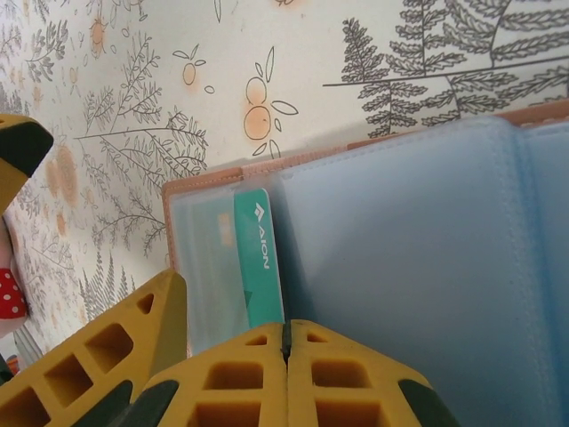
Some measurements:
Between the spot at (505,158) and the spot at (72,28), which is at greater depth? the spot at (72,28)
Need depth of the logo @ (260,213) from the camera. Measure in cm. 10.2cm
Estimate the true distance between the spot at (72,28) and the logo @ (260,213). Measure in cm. 19.6cm
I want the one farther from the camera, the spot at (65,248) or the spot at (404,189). the spot at (65,248)
